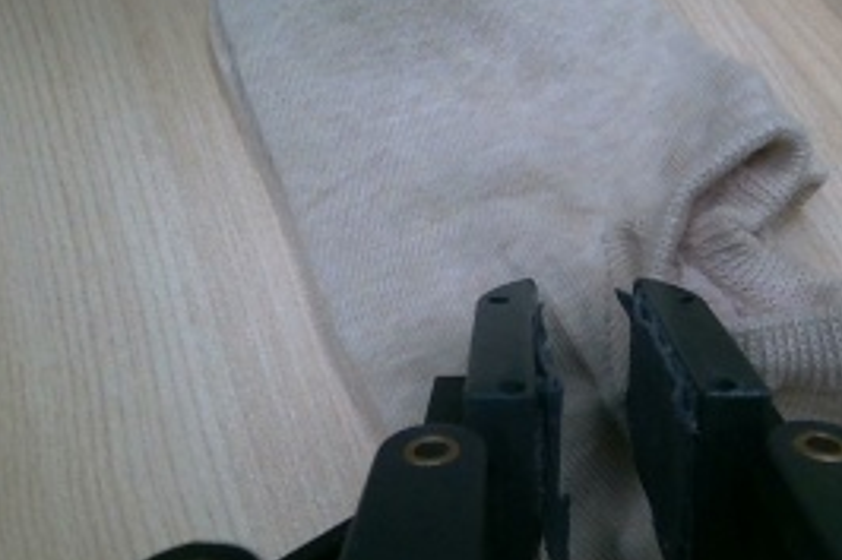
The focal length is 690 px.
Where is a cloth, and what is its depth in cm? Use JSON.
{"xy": [504, 128], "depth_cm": 11.9}
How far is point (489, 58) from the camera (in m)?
0.125
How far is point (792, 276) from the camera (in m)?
0.101
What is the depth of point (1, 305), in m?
0.122
